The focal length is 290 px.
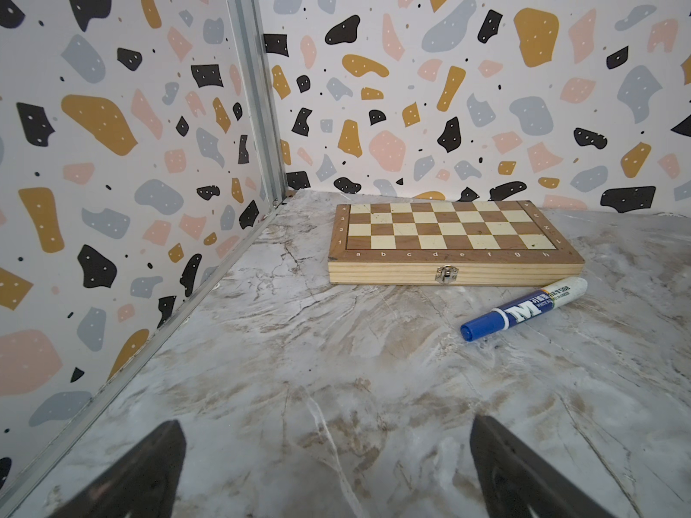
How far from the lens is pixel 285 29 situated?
1.362ft

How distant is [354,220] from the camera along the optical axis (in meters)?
0.354

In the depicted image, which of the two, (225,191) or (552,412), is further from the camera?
(225,191)

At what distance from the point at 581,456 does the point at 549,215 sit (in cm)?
30.2

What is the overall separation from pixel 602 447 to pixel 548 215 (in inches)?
11.46

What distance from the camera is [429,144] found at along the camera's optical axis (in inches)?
17.76

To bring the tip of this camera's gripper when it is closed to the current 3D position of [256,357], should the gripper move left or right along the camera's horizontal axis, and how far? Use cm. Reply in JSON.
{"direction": "left", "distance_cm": 7.2}

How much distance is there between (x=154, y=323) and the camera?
1.061 feet

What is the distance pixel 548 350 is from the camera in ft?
0.787

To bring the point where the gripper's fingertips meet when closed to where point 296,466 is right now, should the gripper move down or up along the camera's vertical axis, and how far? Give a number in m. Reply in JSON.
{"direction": "down", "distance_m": 0.069}

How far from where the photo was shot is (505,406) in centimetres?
20.5

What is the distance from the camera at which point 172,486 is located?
0.268 feet

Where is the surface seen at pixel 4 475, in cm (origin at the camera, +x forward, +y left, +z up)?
(20.1, 26.4, -15.6)

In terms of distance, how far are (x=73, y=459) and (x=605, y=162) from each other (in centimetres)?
62.7

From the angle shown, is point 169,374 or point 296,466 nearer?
point 296,466

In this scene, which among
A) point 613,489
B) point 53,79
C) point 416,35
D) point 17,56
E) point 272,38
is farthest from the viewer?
point 272,38

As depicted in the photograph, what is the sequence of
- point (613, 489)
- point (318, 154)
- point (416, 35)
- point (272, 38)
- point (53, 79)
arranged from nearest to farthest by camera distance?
1. point (613, 489)
2. point (53, 79)
3. point (416, 35)
4. point (272, 38)
5. point (318, 154)

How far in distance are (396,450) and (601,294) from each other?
0.250 m

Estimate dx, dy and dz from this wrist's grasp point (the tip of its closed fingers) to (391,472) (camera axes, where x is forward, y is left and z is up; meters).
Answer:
(0.081, -0.033, -0.069)

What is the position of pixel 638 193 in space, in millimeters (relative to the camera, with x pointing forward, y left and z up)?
(417, -394, 83)

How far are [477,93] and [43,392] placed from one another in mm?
557

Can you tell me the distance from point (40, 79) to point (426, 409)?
0.371 m

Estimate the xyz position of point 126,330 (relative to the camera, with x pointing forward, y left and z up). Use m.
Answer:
(0.289, 0.232, -0.071)

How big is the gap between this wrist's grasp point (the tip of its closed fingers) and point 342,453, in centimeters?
11.0

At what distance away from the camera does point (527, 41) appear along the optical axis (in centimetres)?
36.5

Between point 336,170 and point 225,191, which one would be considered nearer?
point 225,191

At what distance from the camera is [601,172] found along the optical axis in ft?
1.365
